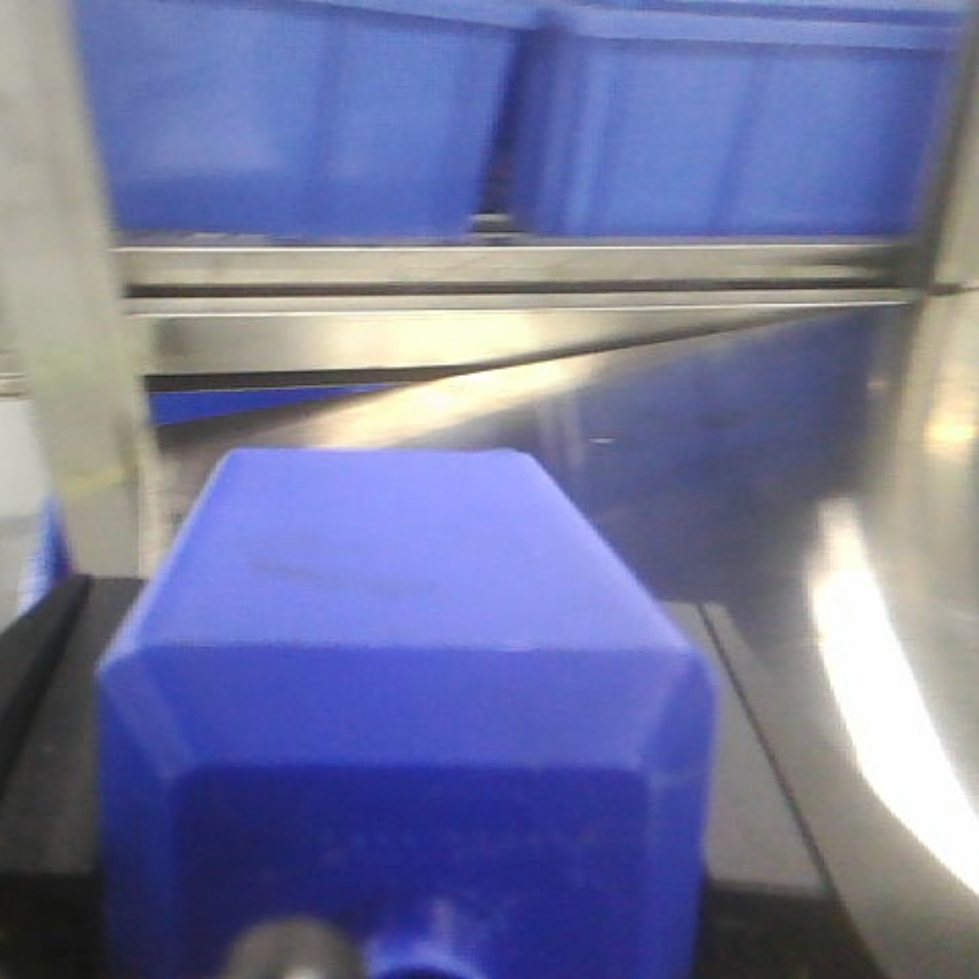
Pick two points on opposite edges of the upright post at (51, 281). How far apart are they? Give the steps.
True size ≈ 6.3 cm
Opposite edges: (0, 293), (115, 268)
Apparent size = √((115 − 0)² + (293 − 268)²) = 118 px
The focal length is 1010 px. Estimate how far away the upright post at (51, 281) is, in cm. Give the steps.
Distance from the camera = focal length × true size ÷ apparent size = 1010 × 6.3 ÷ 118 = 53.9 cm
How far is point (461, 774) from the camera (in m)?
0.067
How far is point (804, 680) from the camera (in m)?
0.400
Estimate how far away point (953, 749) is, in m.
0.365
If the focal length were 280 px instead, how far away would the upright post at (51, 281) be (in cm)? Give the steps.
Distance from the camera = focal length × true size ÷ apparent size = 280 × 6.3 ÷ 118 = 14.9 cm
